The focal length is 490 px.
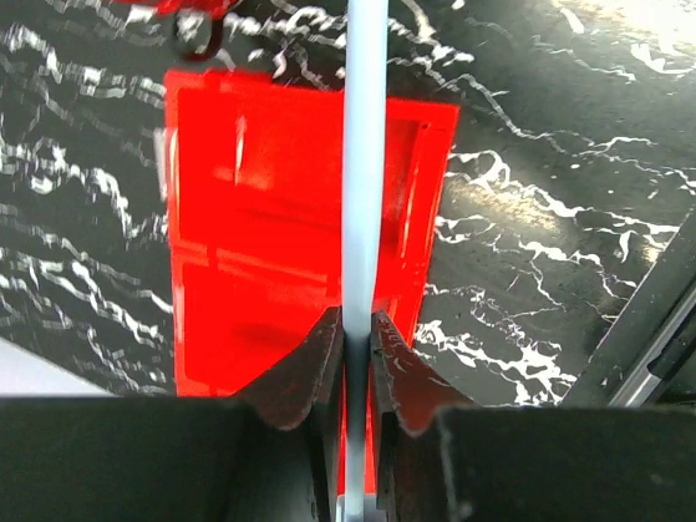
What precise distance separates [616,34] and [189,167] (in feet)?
0.947

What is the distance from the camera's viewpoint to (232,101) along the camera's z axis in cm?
36.3

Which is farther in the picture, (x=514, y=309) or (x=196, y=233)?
(x=514, y=309)

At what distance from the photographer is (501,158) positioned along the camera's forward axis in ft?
1.112

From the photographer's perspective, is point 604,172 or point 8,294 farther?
point 8,294

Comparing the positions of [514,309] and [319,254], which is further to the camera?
[514,309]

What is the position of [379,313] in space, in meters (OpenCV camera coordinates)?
(0.009, 0.014, 0.132)

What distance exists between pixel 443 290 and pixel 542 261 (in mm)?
79

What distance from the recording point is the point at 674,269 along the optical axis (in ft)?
1.093

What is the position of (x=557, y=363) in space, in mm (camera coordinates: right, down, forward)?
(168, 82, 384)

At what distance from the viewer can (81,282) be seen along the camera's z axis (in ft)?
1.636

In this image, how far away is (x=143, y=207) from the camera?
1.450 ft

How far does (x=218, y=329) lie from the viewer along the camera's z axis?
424mm

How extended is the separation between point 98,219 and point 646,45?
0.462 m

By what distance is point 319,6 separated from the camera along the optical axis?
1.103 feet

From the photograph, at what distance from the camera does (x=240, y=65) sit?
0.368 metres

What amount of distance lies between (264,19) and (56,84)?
0.204 meters
